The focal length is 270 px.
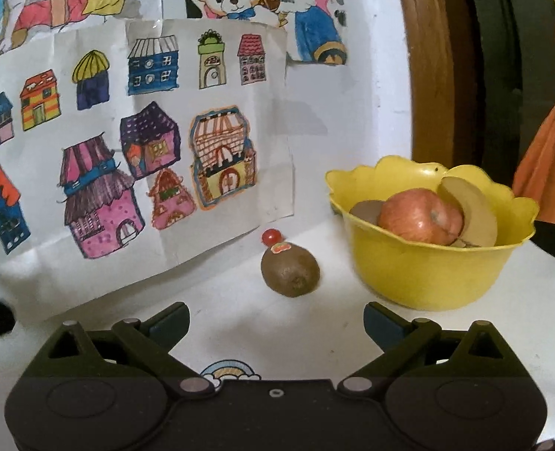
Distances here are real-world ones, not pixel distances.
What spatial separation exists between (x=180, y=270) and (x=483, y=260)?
0.298 m

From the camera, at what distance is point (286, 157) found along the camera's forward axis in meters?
0.357

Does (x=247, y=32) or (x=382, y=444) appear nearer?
(x=382, y=444)

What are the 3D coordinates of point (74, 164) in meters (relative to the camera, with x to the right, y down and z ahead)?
(-0.185, -0.058, 0.201)

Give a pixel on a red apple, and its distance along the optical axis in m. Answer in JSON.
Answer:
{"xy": [420, 215], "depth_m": 0.202}

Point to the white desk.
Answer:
(533, 328)

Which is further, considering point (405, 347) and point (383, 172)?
point (383, 172)

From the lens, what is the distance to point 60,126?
0.180 meters

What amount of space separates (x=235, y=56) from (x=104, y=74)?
14.6 centimetres

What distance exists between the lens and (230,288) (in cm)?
30.5

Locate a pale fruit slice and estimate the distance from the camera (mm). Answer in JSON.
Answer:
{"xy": [470, 211], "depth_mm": 240}

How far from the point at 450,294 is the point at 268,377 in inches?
6.54

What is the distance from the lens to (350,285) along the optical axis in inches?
11.34

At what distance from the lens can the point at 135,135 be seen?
0.228 meters

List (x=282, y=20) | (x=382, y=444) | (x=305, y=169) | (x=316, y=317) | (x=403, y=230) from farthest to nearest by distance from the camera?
(x=305, y=169)
(x=282, y=20)
(x=316, y=317)
(x=403, y=230)
(x=382, y=444)

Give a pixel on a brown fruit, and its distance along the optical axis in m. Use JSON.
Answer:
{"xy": [364, 210], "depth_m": 0.256}

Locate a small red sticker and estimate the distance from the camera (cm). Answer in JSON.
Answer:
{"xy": [280, 247], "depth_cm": 27.7}

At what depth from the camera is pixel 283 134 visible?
1.131 feet

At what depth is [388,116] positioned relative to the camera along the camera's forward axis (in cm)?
45.6

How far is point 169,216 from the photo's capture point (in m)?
0.270

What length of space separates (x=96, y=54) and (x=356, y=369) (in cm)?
35.3

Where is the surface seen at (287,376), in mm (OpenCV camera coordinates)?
(8, 119, 196)
